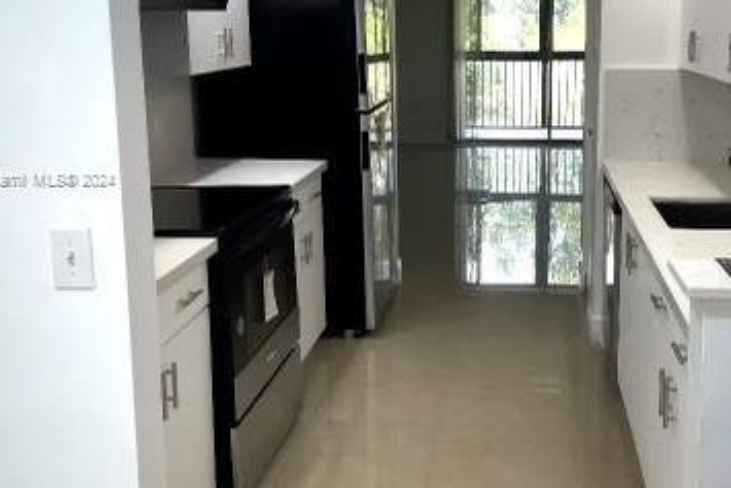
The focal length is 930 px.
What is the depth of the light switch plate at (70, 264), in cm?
179.8
